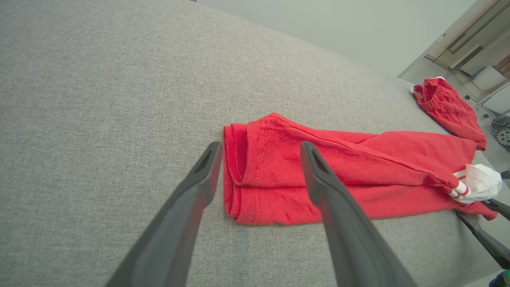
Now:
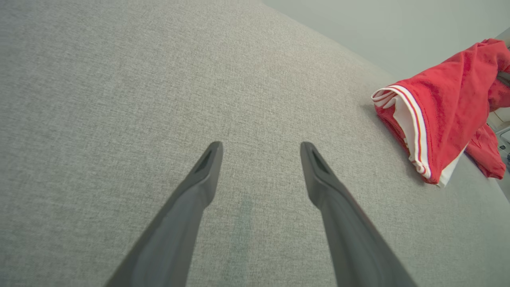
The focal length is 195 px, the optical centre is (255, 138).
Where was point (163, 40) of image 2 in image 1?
[148, 72]
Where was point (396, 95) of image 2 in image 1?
moved
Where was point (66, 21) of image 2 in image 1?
[51, 69]
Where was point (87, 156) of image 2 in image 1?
[94, 199]
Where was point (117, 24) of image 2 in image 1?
[101, 64]
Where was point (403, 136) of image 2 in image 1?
moved
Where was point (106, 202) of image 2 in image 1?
[119, 239]
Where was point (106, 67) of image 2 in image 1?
[99, 109]
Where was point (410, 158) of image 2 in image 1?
moved
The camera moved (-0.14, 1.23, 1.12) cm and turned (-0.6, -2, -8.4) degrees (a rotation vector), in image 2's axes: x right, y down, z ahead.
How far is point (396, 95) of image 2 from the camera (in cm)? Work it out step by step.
Match in image 1: it moved, so can't triangulate
Estimated depth ≈ 23.5 cm
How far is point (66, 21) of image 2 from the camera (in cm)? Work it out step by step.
Match in image 1: (51, 69)
Lens distortion: too large to triangulate
Estimated depth ≈ 15.1 cm
